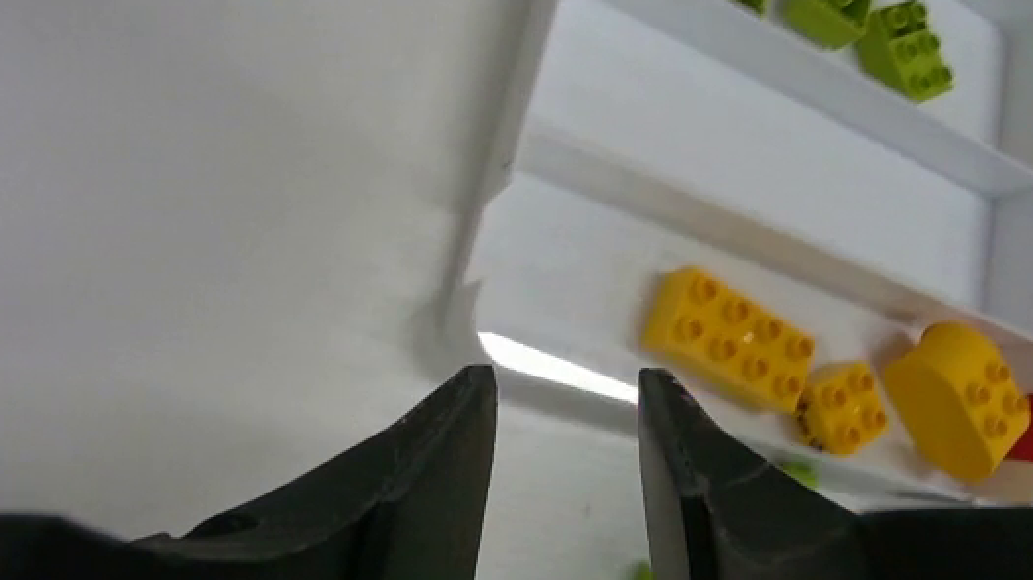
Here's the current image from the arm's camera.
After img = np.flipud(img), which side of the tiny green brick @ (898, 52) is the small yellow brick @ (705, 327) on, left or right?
left
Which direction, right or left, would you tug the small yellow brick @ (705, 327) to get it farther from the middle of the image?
right
